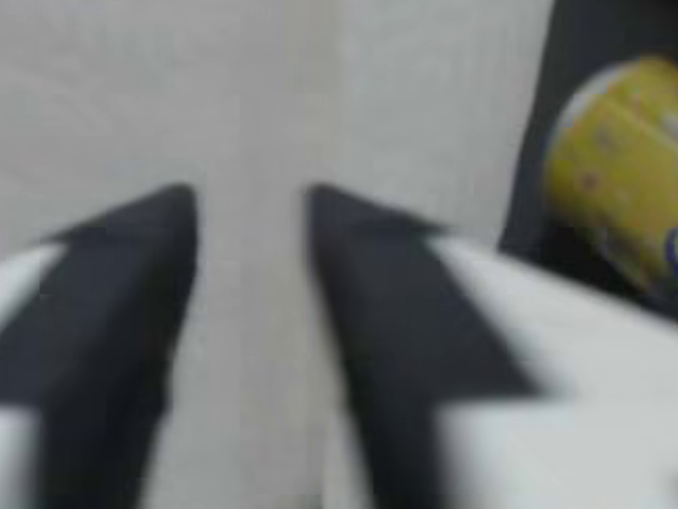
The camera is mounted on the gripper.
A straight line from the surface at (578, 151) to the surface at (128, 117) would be 23.6 cm long.
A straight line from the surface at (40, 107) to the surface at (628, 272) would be 25.4 cm long.
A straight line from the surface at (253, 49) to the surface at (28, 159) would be 6.3 cm long.
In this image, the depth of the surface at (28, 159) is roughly 29.2 cm.
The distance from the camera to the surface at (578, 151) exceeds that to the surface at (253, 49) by 21.0 cm.
